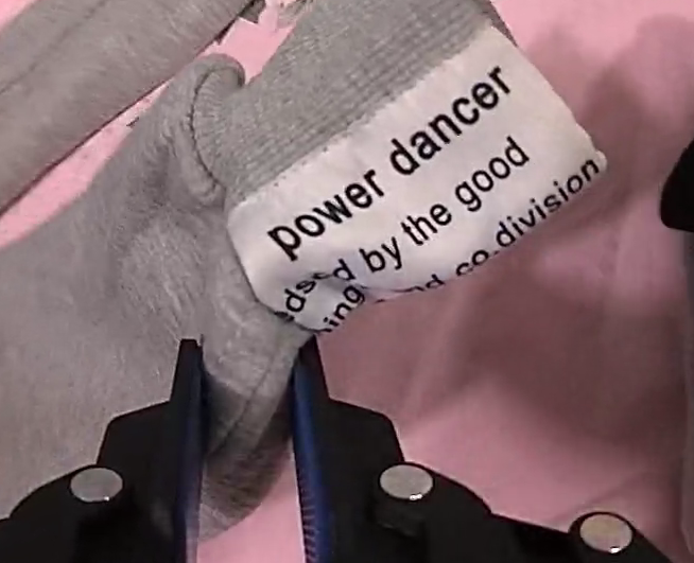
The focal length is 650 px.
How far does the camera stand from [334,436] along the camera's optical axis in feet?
0.315

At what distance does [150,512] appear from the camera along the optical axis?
0.078m

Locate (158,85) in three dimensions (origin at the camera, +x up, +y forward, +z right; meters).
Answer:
(0.104, 0.325, -0.099)

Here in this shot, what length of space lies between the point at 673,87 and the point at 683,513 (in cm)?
16.2

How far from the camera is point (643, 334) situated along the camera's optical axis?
0.204 meters

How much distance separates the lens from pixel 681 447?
0.185 m

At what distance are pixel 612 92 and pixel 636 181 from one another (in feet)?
0.139

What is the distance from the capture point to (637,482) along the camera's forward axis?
186 mm

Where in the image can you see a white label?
[422, 181]

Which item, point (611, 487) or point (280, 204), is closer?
point (280, 204)

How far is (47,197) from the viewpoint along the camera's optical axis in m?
0.333

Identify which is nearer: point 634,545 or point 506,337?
point 634,545

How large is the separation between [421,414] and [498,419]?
0.088 ft

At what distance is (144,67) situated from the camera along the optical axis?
31.8 cm

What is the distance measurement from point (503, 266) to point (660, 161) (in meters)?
0.074

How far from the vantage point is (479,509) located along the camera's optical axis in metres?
0.079

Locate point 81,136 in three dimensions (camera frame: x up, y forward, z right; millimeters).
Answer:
(78, 329, -144)

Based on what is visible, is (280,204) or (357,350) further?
(357,350)
